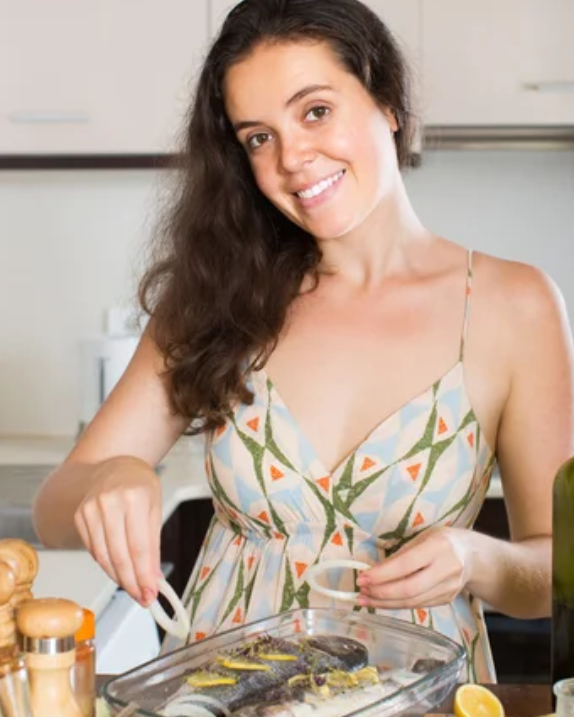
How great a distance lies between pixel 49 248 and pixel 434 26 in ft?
3.48

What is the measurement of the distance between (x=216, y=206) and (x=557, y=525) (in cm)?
78

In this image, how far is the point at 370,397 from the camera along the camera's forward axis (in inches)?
69.7

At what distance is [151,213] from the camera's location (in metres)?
3.15

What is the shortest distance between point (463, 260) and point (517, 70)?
44.0 inches

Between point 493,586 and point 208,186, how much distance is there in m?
0.64

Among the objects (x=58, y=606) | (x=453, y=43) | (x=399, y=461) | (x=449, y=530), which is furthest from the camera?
(x=453, y=43)

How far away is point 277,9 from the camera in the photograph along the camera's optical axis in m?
1.65

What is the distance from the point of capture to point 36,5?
9.52 ft

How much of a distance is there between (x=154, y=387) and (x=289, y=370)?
0.57 feet

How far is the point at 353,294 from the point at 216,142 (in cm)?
26

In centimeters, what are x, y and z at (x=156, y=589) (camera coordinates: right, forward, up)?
(-12, 125, -21)

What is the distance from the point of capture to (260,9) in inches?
64.8

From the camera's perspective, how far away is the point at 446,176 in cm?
325

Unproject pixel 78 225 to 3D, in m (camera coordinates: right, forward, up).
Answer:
(-0.49, 3.31, 0.31)

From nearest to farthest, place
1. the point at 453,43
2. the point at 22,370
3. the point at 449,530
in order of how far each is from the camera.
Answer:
1. the point at 449,530
2. the point at 453,43
3. the point at 22,370

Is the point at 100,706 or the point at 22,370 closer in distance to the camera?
the point at 100,706

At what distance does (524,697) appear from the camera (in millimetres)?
1247

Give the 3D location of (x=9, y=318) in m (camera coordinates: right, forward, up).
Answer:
(-0.65, 3.35, 0.09)

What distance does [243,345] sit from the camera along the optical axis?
1.79m

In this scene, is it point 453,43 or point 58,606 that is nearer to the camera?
point 58,606

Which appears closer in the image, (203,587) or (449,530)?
(449,530)

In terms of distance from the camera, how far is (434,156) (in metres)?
3.22
